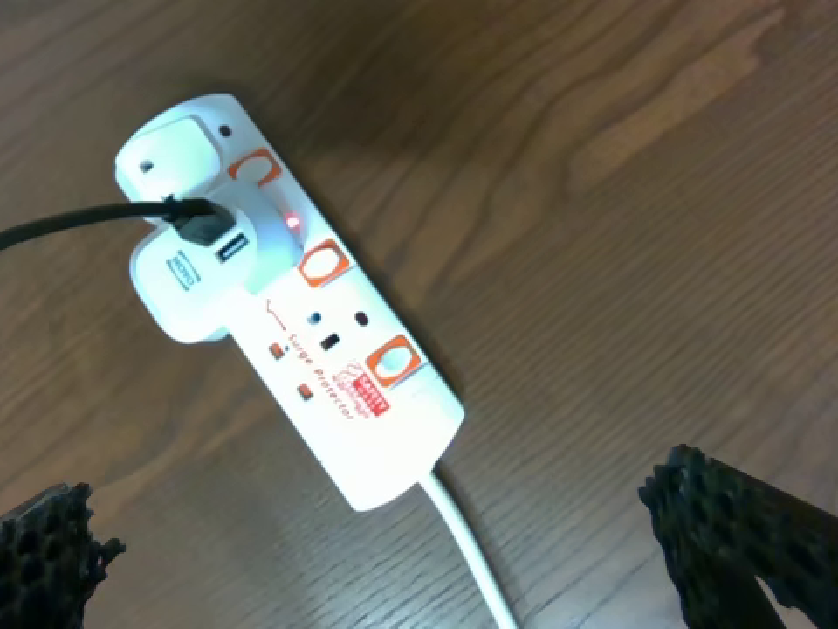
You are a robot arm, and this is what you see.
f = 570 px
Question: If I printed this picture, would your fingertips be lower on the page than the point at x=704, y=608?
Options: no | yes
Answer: no

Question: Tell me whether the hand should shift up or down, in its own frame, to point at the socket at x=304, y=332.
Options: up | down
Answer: down

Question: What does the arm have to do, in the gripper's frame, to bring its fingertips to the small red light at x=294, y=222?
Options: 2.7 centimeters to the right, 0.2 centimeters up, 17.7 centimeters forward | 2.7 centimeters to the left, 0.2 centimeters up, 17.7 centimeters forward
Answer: 2.7 centimeters to the left, 0.2 centimeters up, 17.7 centimeters forward

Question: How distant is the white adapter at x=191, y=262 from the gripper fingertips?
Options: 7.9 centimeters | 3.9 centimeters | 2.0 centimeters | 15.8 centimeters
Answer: 15.8 centimeters

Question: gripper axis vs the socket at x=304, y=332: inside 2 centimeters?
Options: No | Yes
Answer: No

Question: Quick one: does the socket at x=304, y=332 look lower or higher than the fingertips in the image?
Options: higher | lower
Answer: higher

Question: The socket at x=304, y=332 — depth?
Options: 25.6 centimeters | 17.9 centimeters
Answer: 25.6 centimeters

